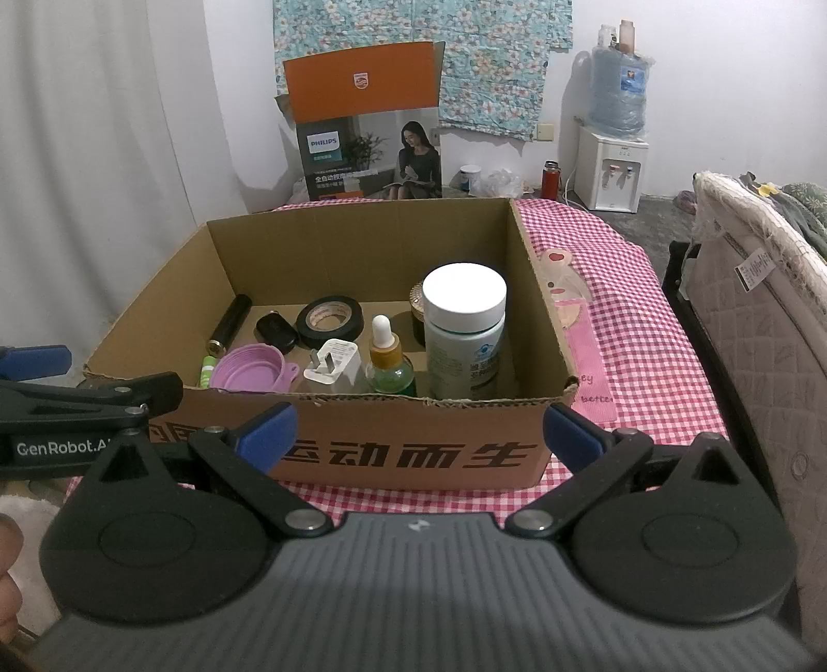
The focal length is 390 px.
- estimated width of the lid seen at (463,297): 4.9 centimeters
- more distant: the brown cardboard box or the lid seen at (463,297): the brown cardboard box
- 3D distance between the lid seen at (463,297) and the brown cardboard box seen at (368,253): 17.3 centimeters
